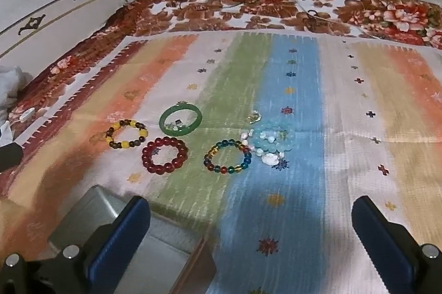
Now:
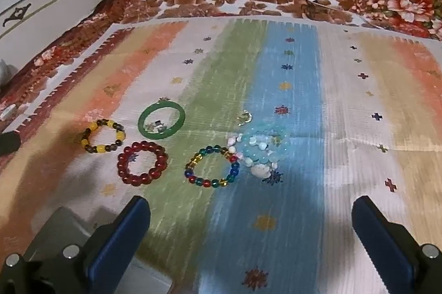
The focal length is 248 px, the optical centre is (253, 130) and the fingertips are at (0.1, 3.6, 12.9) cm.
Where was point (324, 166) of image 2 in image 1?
[325, 155]
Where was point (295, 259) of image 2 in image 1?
[302, 229]
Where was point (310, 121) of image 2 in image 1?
[312, 119]
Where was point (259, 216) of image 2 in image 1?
[270, 195]
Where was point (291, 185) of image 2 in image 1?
[296, 170]
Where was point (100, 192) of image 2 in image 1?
[127, 179]
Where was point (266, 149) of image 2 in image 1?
[275, 141]
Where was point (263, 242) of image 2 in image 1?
[274, 216]
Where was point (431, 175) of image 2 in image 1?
[420, 162]
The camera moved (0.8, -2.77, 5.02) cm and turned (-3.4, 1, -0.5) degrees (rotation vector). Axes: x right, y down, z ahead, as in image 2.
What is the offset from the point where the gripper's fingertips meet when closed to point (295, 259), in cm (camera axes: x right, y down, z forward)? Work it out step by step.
In image 1: (302, 229)
Lens distortion: too large to triangulate
Estimated depth ≈ 20.6 cm
Right of the camera ≈ 4.0 cm
Down from the camera ≈ 12.0 cm
From the fingertips = (right, down, depth) - fingertips = (4.0, 12.0, 20.6) - (0.1, 3.6, 12.9) = (3.9, 8.4, 7.7) cm
Would closing now pinch that exact spot? no
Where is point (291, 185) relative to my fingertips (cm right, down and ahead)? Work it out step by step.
In image 1: (296, 170)
Lens distortion: small
Corrected for the turn = (296, 170) rotated by (3.4, -1, 0.5) degrees = (291, 155)
Shift in y = 155 - 185 = -30 px
Pixels from centre = 155 - 130 = 25 px
Depth = (focal length × move down - pixels from centre × move ahead) / shift = (248 × (-2.77) - 25 × 5.02) / (-30) = (-686.96 - 125.5) / (-30) = -812.46 / (-30) = 27.1 cm
Right of the camera ≈ 4.3 cm
Down from the camera ≈ 6.2 cm
From the fingertips = (right, down, depth) - fingertips = (4.3, 6.2, 27.1) - (0.1, 3.6, 12.9) = (4.2, 2.6, 14.2) cm
Would closing now pinch that exact spot? no
